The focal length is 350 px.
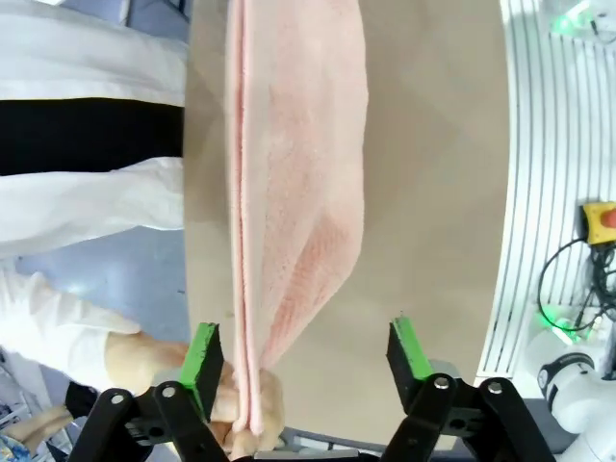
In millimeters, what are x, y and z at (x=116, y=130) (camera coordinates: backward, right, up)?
(-485, -305, 171)

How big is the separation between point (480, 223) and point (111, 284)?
7.017 feet

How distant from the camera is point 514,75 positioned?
56.7 cm

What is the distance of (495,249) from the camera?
1.705 ft

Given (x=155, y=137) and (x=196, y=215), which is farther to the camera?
(x=196, y=215)

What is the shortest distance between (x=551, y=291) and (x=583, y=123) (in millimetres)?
368

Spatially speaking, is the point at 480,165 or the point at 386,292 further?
the point at 386,292

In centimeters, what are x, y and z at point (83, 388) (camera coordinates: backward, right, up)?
(-225.8, -183.8, -124.4)

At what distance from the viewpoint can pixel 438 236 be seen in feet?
1.785

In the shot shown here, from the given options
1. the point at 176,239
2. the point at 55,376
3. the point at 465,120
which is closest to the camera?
the point at 465,120

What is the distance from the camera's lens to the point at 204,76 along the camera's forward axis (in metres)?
0.607

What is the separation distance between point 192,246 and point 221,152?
199mm

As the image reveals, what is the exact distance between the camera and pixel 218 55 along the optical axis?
592 millimetres

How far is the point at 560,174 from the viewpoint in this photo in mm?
576

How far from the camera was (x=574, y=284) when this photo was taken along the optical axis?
60.1 centimetres

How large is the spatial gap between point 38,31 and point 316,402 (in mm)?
822

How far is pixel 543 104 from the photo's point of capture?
1.837 ft

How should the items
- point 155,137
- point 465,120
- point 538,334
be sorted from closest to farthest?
point 465,120 → point 155,137 → point 538,334

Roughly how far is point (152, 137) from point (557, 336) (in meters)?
0.892

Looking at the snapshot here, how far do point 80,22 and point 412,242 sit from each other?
654 millimetres

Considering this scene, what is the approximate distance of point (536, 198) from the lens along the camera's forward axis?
1.976ft

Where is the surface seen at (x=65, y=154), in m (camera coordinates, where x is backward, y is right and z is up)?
(-0.401, -0.340, 0.116)

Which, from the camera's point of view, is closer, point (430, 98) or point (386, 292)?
point (430, 98)
